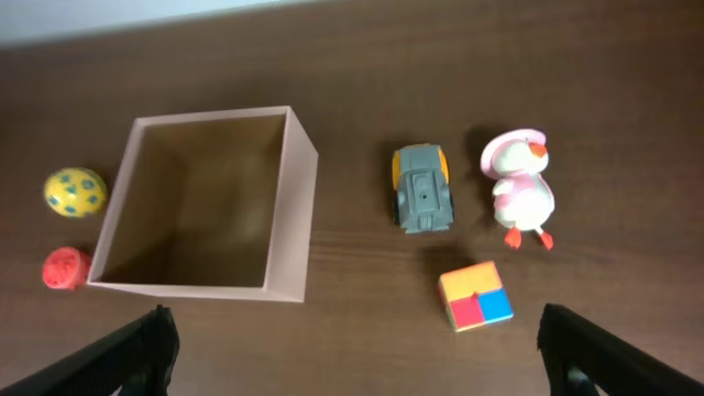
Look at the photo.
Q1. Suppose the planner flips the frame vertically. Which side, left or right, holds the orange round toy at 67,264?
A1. Left

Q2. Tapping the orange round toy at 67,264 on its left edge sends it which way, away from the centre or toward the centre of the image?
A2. Toward the centre

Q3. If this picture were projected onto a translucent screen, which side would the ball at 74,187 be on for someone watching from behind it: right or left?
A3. Right

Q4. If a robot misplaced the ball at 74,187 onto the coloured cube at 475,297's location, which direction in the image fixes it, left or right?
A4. Left

